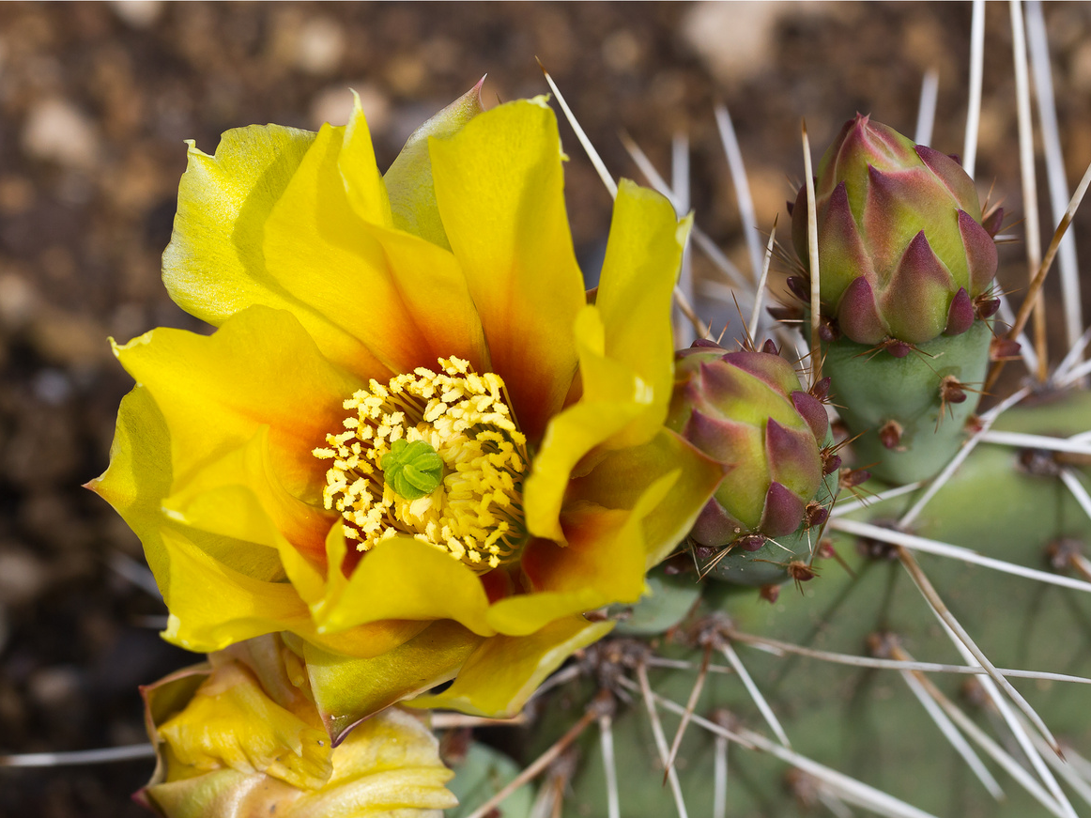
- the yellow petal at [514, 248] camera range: 16.7 centimeters
